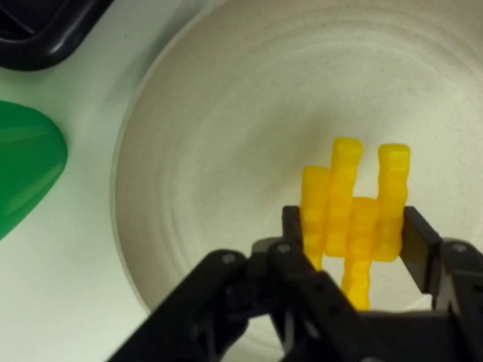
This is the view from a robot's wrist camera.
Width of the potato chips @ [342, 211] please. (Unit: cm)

1.1 cm

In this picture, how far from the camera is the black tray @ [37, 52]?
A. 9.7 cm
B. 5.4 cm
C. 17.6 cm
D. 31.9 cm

C. 17.6 cm

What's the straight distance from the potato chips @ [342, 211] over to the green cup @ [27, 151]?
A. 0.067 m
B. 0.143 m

B. 0.143 m

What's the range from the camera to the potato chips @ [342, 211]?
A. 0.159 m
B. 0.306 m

A. 0.159 m

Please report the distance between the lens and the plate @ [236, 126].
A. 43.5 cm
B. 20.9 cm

B. 20.9 cm

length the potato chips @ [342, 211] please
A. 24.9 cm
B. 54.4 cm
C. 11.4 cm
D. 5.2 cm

D. 5.2 cm

